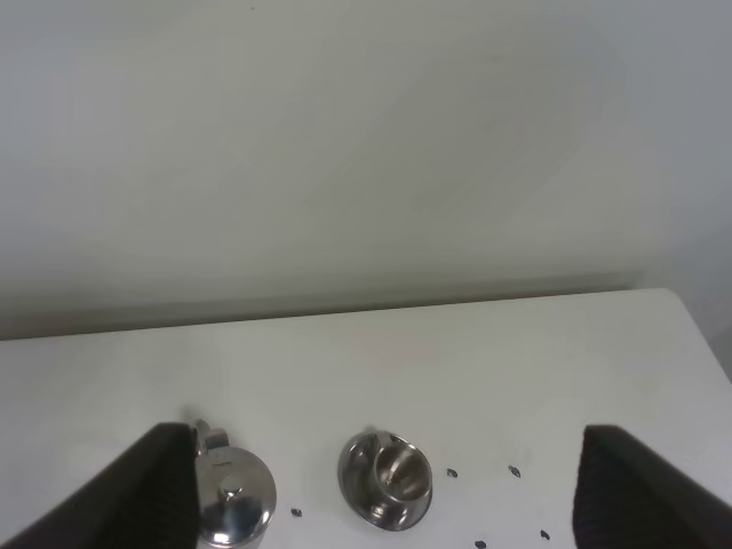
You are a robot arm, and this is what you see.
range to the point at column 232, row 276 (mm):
752
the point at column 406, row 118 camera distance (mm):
616
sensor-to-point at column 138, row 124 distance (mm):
545
